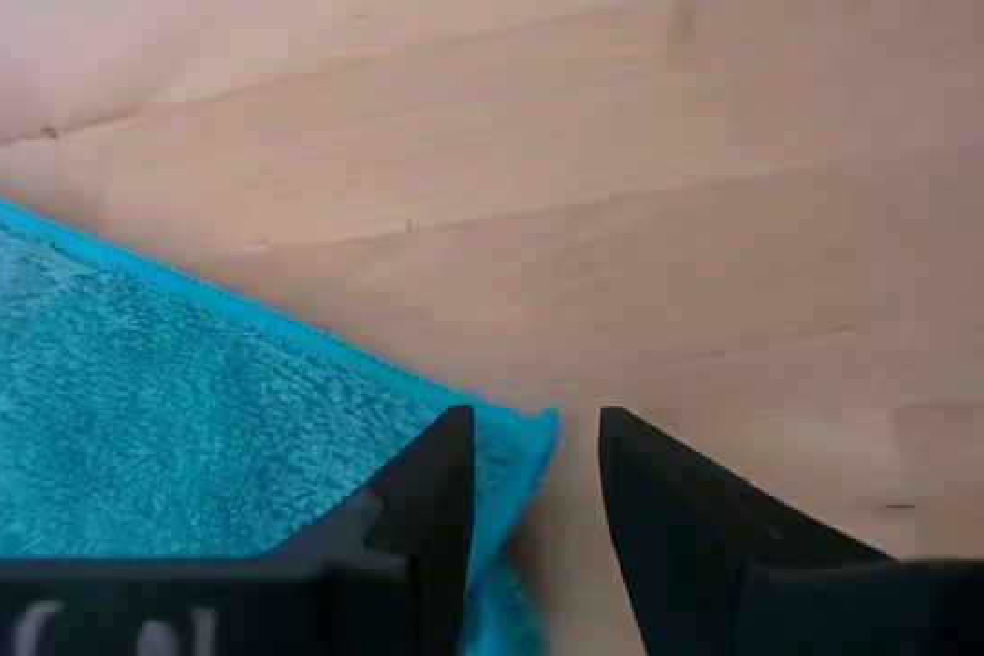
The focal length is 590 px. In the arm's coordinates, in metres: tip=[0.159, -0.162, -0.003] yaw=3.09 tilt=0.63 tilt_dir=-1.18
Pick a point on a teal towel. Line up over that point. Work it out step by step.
Teal towel: pixel (150, 421)
Spot straight below the gripper: (560, 430)
Gap right in the picture ~ -0.100 m
Gap up in the picture ~ 0.003 m
Picture right, in the arm's axes = (cos(yaw), sin(yaw)) = (cos(3.09), sin(3.09)) = (-0.999, 0.052)
Picture up, in the arm's axes = (-sin(yaw), cos(yaw)) = (-0.052, -0.999)
Move = gap right * picture right + gap up * picture up = -0.100 * (-0.999, 0.052) + 0.003 * (-0.052, -0.999) = (0.100, -0.008) m
Goal = tip + move = (0.159, -0.162) + (0.100, -0.008) = (0.259, -0.170) m
Length of the move = sqrt(0.100**2 + (-0.008)**2) = 0.100 m
Lined up already (within 0.02 m)? 0.100 >= 0.02, so no
